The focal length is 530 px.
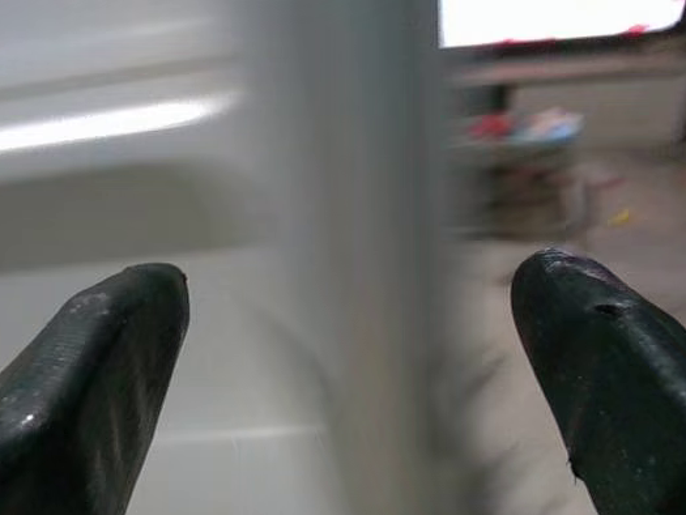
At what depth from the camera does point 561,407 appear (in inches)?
3.30

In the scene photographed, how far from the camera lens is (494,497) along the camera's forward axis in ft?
3.01

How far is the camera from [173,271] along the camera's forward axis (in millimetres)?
100

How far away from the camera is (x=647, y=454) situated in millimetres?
67

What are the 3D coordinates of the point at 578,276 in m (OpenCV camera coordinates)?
(0.037, 0.003, 0.086)

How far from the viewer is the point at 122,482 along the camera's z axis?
0.07 metres

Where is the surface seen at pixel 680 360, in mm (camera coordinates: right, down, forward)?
(41, 12, 65)

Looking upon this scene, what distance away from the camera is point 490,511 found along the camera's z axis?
90.7 cm

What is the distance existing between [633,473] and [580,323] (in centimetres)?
2.1

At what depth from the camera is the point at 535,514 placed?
0.90 m

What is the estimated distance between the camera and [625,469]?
0.07 meters

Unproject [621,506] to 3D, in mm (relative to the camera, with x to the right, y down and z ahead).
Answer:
(36, 32, 70)

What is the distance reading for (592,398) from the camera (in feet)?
0.25
